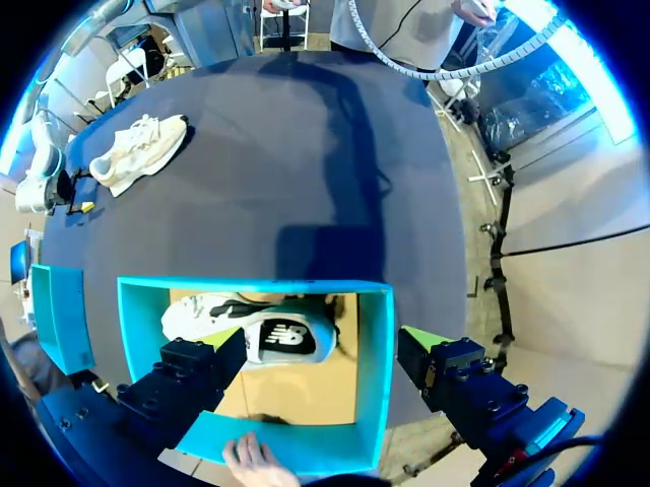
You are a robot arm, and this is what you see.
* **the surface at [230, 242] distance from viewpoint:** 14.0 in.
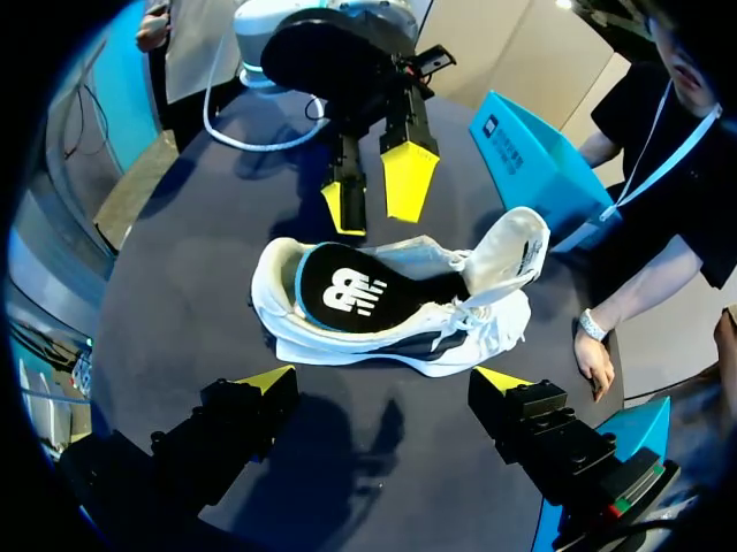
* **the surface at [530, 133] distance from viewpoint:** 12.8 in.
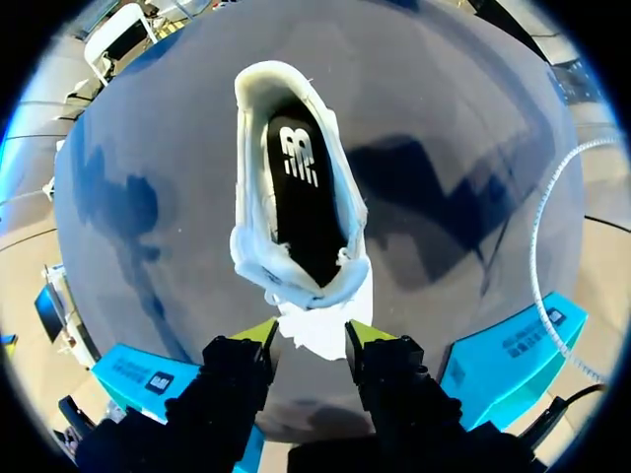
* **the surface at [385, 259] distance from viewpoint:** 9.2 in.
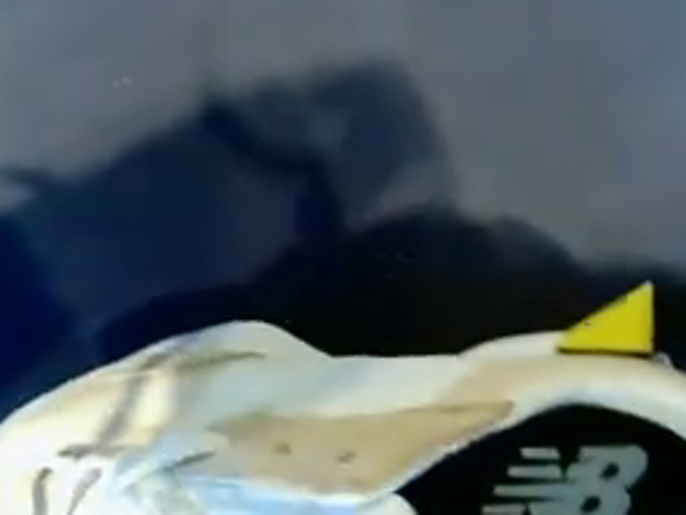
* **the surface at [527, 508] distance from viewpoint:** 6.4 in.
